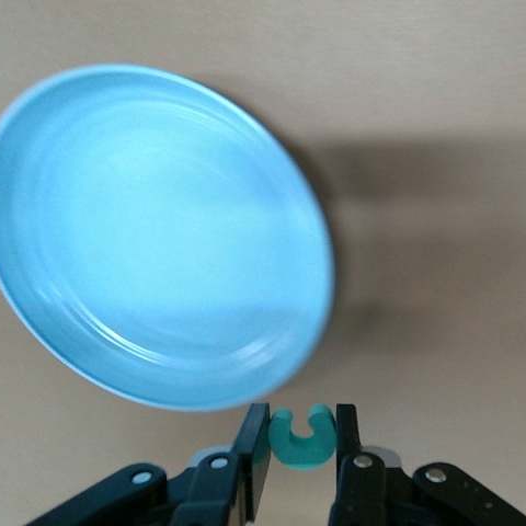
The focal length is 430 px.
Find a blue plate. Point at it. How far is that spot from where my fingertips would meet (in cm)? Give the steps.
Where the fingertips would meet: pixel (301, 428), depth: about 16.4 cm
Blue plate: pixel (139, 219), depth: about 24.1 cm
Ahead = object depth - fingertip depth = 24.1 - 16.4 = 7.7 cm
Right of the fingertips: about -9.7 cm
Down from the fingertips: about -9.0 cm
Total distance = sqrt(ahead^2 + right^2 + down^2) = sqrt(7.7^2 + (-9.7)^2 + (-9.0)^2) = 15.3 cm
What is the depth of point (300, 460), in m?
0.144
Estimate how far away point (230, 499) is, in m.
0.098
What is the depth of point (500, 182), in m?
0.215
